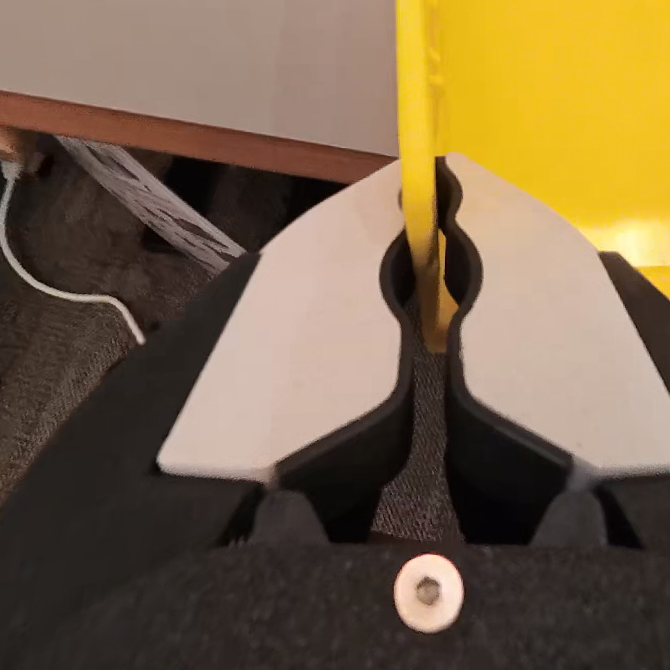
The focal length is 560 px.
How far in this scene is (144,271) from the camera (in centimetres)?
94.8

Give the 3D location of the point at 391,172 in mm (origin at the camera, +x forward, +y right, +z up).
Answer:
(112, 12, 35)

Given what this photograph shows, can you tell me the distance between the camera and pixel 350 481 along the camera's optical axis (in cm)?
7.7

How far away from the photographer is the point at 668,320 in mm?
76

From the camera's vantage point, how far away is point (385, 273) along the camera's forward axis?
0.092 metres

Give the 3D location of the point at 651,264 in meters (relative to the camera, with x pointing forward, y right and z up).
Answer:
(0.176, 0.110, 0.024)

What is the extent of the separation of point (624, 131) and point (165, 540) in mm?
197

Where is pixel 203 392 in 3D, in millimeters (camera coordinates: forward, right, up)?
(79, -15, -6)

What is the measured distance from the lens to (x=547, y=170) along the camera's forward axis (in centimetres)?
18.6

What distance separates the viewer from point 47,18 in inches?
8.87

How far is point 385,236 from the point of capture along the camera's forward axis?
0.321 ft

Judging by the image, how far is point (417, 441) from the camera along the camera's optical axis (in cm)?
82.9

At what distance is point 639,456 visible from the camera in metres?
0.064
